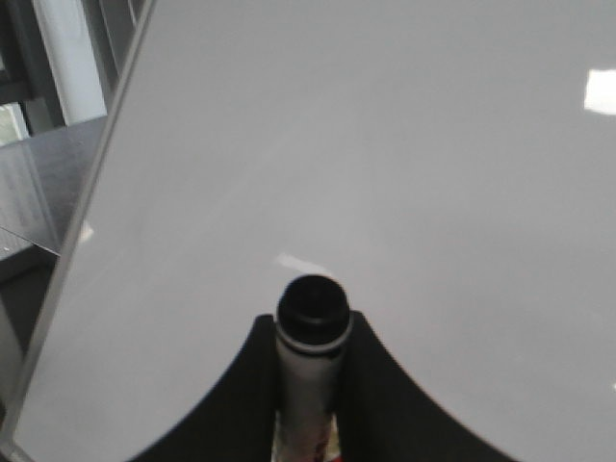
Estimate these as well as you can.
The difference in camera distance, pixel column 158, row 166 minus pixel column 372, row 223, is 5.0 in.
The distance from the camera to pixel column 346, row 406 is 3.8 in.
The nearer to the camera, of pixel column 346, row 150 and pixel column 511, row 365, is pixel column 511, row 365.
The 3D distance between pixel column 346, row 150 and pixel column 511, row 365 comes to 7.7 in.
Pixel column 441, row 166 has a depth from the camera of 13.4 in.
